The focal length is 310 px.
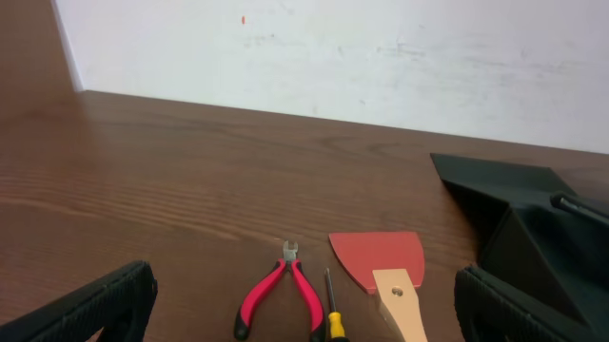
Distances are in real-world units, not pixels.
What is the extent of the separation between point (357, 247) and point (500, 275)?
0.436ft

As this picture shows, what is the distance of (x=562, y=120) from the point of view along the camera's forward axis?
0.549 meters

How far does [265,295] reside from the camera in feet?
0.894

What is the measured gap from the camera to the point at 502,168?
0.496 m

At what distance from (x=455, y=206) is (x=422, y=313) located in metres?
0.183

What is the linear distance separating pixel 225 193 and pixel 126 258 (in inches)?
5.33

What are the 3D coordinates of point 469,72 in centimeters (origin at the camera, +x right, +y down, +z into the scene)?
(28.0, -17.2, 53.1)

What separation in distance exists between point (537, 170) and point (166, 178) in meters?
0.573

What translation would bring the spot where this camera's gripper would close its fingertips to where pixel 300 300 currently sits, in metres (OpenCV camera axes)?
(-0.006, 0.081, 0.180)

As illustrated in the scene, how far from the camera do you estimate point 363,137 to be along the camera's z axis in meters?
0.564

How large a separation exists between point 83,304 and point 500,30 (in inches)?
24.14

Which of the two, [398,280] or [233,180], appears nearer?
[398,280]

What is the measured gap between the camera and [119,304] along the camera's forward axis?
7.8 centimetres

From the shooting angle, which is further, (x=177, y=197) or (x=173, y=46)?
(x=173, y=46)

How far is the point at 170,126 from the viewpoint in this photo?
0.553m

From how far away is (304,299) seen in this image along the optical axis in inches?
10.88

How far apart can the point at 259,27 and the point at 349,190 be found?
1.146 feet

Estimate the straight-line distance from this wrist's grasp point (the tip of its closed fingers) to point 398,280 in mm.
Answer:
215

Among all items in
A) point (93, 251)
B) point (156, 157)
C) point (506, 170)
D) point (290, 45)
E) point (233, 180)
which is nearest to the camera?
point (93, 251)

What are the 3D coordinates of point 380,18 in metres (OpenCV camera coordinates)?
(0.121, -0.255, 0.511)

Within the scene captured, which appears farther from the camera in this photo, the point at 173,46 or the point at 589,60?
the point at 173,46

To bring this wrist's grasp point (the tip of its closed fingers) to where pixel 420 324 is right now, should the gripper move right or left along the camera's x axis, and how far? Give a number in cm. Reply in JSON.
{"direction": "right", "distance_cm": 9.1}

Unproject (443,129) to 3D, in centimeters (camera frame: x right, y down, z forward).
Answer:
(26.1, -8.1, 59.0)

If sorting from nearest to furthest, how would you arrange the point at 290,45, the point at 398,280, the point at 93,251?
the point at 398,280
the point at 93,251
the point at 290,45

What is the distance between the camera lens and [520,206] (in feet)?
0.910

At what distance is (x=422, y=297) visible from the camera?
0.939 feet

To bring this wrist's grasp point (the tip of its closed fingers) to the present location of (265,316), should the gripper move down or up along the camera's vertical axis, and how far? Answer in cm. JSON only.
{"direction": "down", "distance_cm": 8.9}
